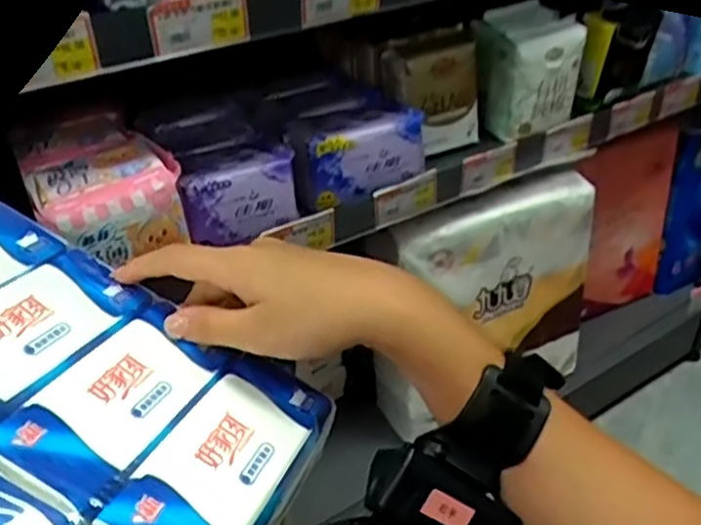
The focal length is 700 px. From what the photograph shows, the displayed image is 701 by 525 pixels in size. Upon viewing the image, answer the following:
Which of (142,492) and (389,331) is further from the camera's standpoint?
(389,331)

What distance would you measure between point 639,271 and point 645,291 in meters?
0.062

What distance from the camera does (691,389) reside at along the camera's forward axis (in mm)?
1142

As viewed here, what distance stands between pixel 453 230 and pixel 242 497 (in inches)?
18.76

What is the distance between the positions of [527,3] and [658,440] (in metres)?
0.739

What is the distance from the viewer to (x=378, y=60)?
0.688m

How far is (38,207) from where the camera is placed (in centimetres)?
49.1

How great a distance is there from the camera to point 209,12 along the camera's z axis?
47.6 centimetres

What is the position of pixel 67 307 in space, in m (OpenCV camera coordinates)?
(-0.141, 0.023, 0.351)

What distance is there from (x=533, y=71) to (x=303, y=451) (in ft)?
1.622

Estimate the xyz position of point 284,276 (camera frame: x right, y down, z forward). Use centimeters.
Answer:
(-3.1, 0.7, 33.3)

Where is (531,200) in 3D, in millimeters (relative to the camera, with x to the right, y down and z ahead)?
(199, -68, 770)

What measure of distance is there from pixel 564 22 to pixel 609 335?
0.611 m

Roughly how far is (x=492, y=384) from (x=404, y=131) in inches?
13.83

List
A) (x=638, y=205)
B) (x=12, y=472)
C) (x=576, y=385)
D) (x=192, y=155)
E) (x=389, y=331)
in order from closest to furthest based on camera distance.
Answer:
(x=12, y=472)
(x=389, y=331)
(x=192, y=155)
(x=638, y=205)
(x=576, y=385)

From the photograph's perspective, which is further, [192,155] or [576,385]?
[576,385]

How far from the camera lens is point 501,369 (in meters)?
0.323

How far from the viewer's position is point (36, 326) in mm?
335

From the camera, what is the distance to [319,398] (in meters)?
0.364

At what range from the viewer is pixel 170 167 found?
53.2cm

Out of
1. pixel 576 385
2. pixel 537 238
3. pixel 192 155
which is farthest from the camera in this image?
pixel 576 385

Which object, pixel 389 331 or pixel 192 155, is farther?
pixel 192 155

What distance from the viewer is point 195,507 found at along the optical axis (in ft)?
0.950
